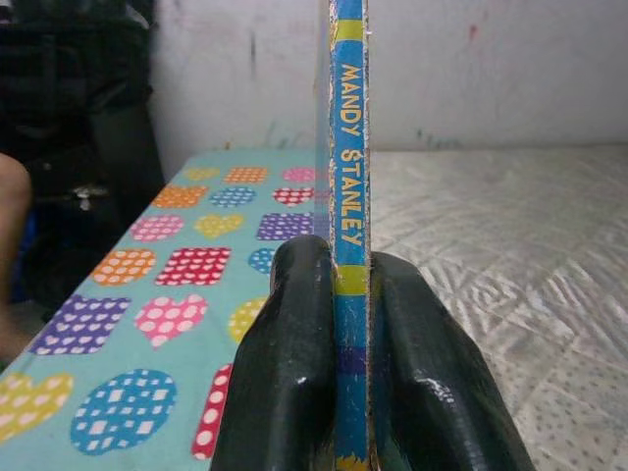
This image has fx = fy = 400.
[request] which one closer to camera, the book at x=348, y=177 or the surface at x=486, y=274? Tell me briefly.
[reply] The closer one is the book at x=348, y=177.
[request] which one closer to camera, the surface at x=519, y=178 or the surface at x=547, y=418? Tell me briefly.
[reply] The closer one is the surface at x=547, y=418.
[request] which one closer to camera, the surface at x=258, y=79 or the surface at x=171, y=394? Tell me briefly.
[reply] The closer one is the surface at x=171, y=394.
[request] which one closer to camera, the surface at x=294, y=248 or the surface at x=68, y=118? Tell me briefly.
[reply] The closer one is the surface at x=294, y=248.
